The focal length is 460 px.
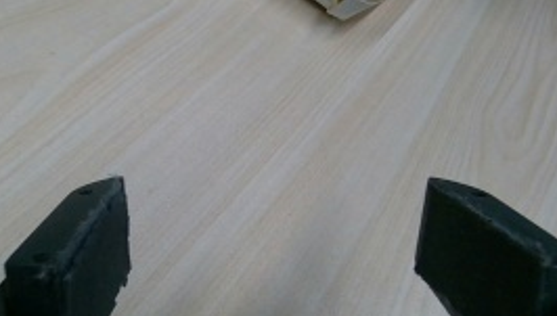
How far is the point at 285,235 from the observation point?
0.15 metres

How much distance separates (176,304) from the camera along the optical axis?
127 mm

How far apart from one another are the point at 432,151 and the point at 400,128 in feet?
0.05

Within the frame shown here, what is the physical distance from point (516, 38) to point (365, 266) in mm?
177

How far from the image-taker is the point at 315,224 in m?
0.16

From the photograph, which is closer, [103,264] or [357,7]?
[103,264]

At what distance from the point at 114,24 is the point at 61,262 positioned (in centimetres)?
15.1

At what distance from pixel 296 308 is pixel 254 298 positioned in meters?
0.01

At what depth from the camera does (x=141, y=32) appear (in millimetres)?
192

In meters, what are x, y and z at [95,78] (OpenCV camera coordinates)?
(-0.071, -0.031, 0.170)

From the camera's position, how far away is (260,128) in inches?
6.93

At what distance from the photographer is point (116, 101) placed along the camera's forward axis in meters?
0.17

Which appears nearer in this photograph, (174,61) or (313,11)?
(174,61)

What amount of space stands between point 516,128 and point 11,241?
0.678 ft

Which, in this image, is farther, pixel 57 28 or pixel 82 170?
pixel 57 28

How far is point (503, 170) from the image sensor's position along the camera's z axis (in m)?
0.20

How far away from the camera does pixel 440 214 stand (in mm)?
95

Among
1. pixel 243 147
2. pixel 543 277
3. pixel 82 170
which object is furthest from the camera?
pixel 243 147

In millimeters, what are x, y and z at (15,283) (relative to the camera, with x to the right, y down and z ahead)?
(-38, 18, 62)

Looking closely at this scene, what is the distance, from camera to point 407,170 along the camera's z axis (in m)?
0.18

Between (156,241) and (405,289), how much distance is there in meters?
0.08

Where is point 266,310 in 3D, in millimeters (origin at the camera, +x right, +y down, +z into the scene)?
(-4, 46, 133)

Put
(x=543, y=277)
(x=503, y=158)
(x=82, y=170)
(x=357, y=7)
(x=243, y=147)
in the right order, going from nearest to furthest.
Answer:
(x=543, y=277) → (x=82, y=170) → (x=243, y=147) → (x=503, y=158) → (x=357, y=7)
